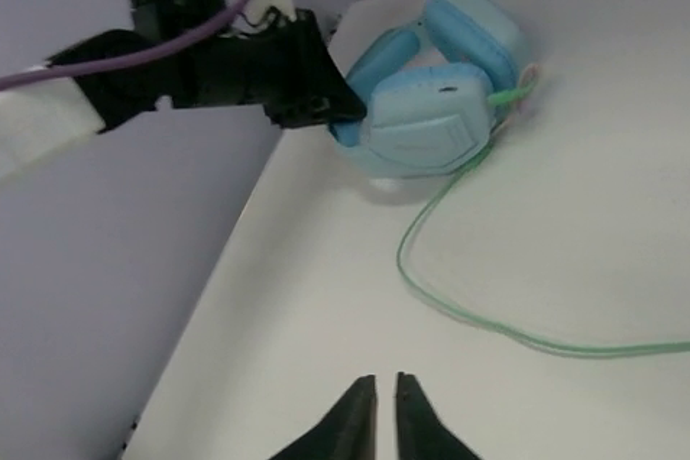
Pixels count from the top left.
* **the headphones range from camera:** 49.2 centimeters.
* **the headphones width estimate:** 19.0 centimeters.
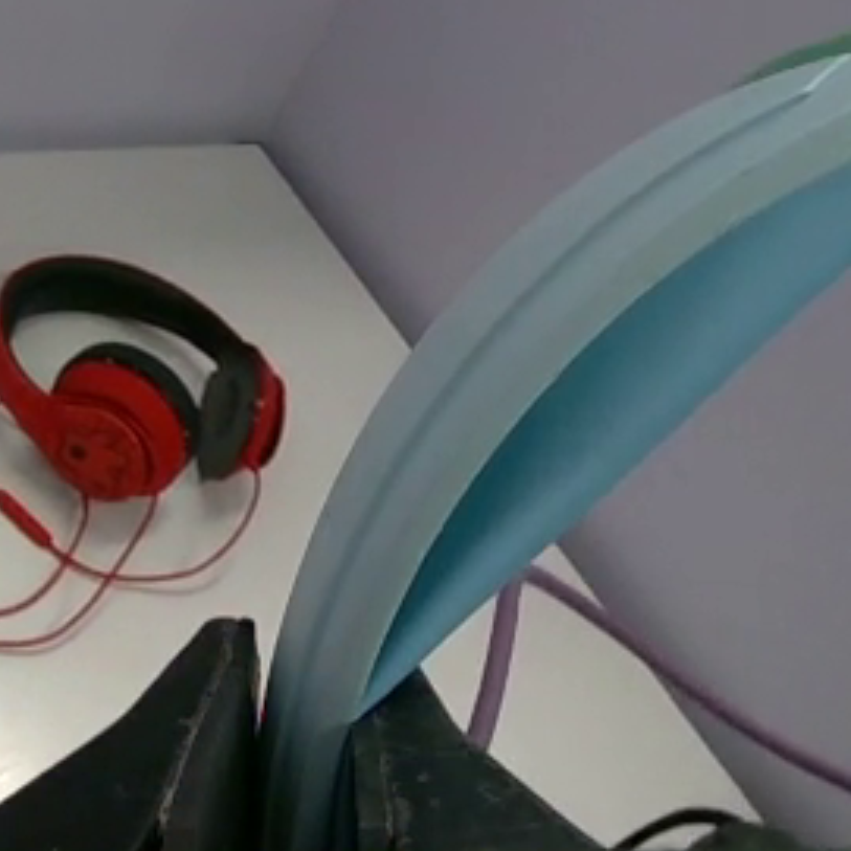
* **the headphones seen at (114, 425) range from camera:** 66.2 centimeters.
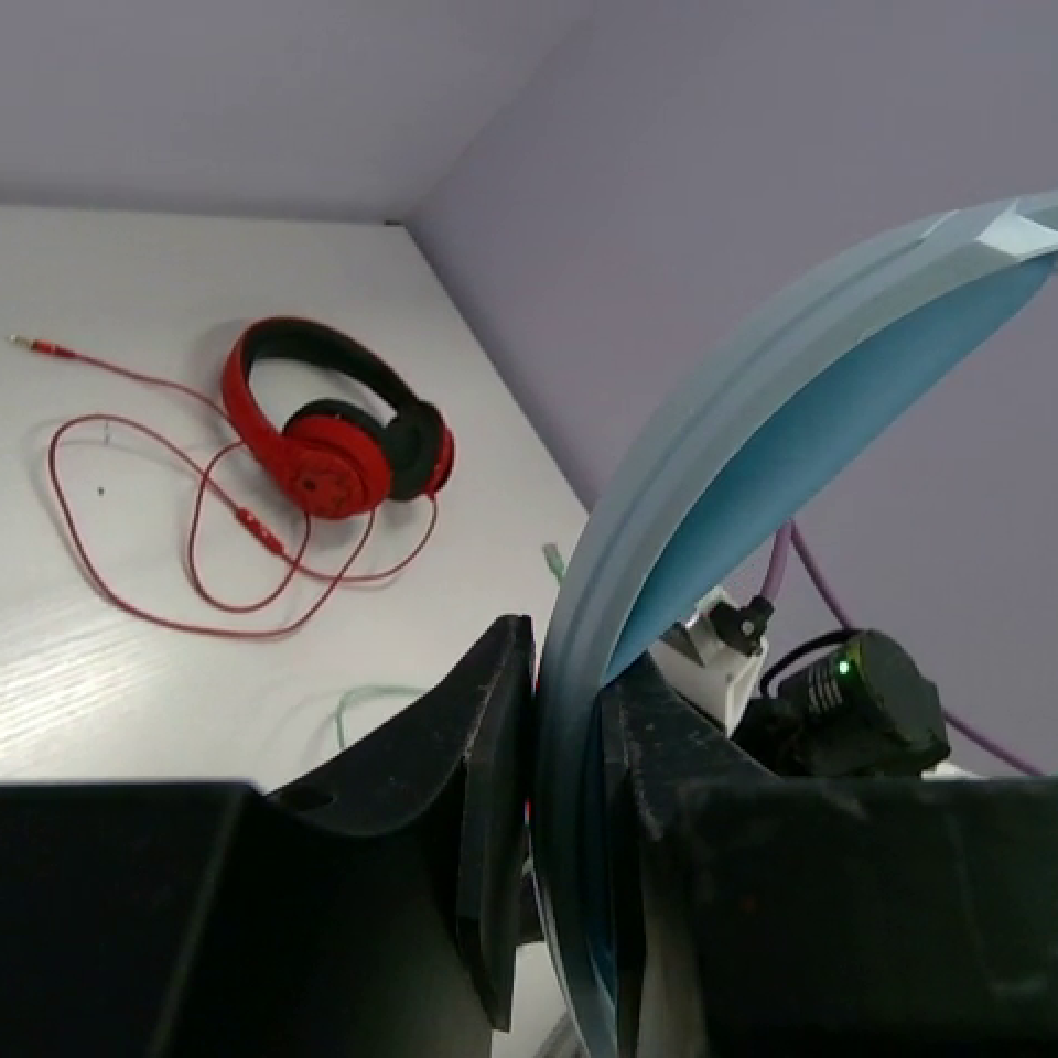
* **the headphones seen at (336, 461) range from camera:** 60.9 centimeters.
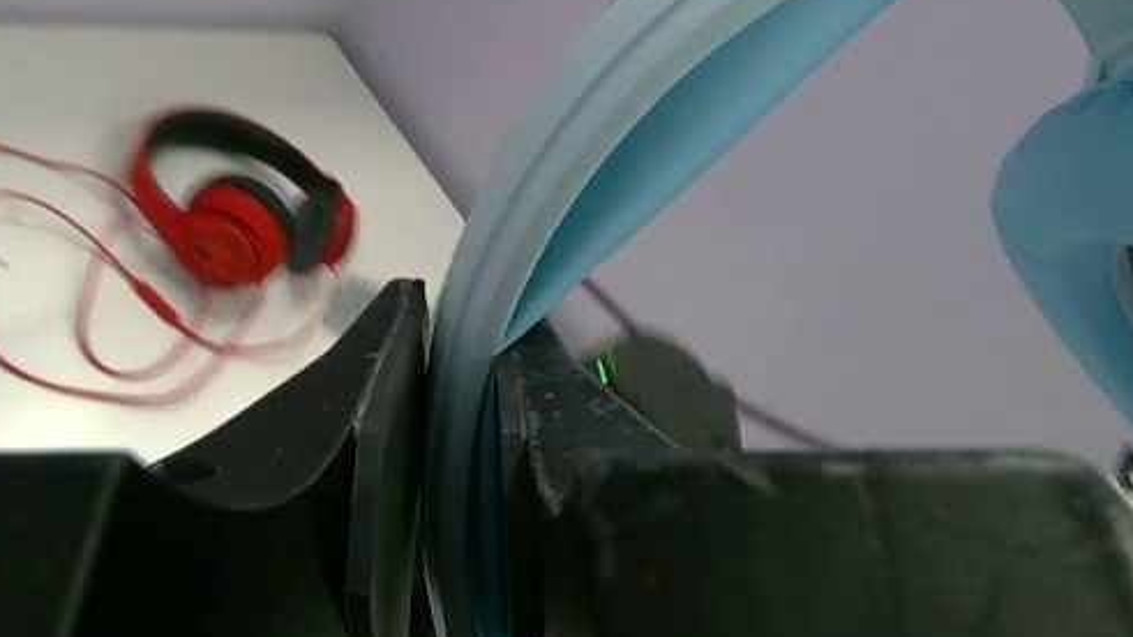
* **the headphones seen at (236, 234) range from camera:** 65.1 centimeters.
